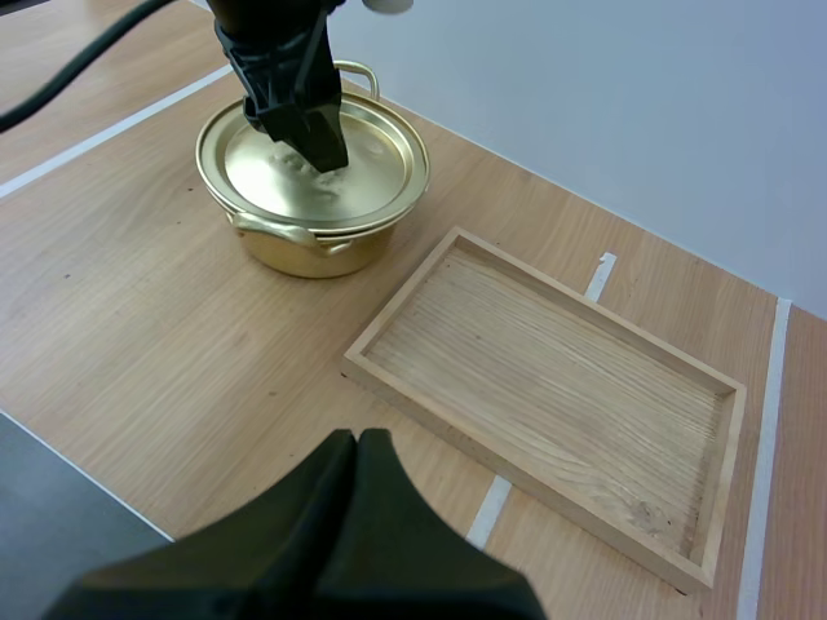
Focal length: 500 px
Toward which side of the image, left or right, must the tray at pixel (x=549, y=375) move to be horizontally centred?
left
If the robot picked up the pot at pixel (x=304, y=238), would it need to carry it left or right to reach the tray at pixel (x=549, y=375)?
right
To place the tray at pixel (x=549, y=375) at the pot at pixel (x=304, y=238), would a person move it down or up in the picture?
up
